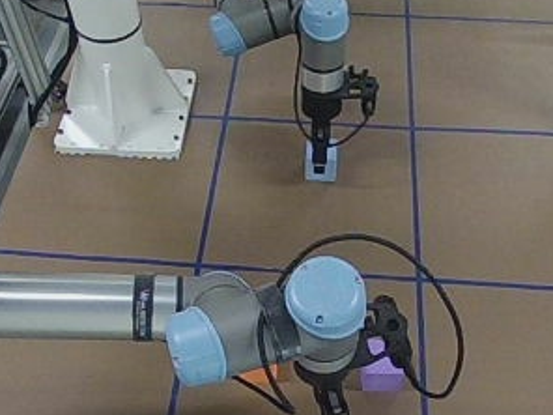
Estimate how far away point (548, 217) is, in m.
1.318
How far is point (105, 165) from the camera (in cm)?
139.7
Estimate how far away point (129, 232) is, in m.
1.295
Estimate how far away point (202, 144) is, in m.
1.433
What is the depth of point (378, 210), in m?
1.326
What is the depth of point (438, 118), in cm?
147.3
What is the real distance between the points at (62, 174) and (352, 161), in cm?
58.1
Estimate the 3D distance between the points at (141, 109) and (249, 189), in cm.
29.5
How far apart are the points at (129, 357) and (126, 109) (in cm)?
54.3
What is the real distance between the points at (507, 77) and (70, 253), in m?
1.030
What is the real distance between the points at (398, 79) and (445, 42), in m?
0.185
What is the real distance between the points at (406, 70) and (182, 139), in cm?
54.4
